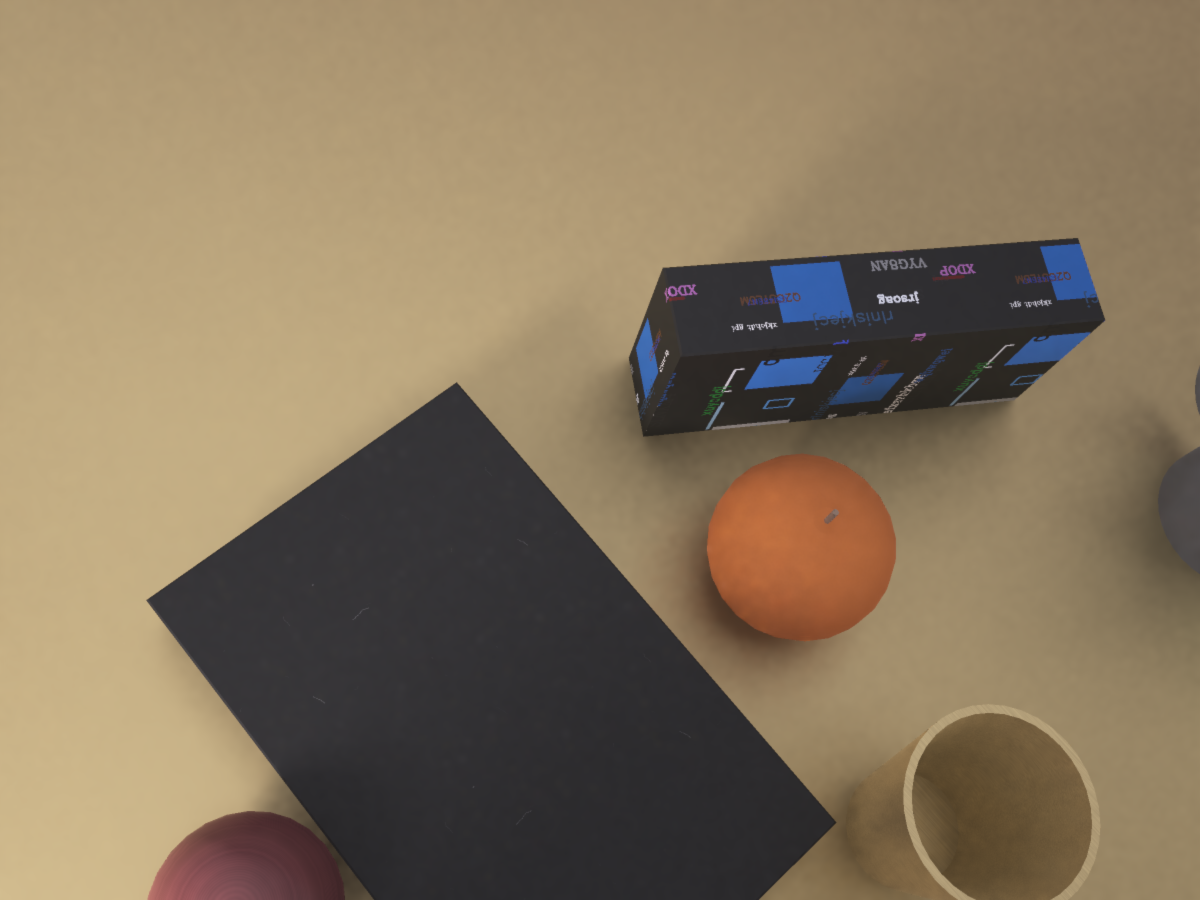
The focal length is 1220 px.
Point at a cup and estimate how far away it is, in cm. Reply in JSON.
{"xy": [979, 812], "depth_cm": 48.3}
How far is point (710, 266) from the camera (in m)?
0.48
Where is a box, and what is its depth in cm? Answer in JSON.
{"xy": [857, 333], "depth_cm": 48.2}
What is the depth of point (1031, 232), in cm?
61.6
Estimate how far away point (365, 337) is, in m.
0.54
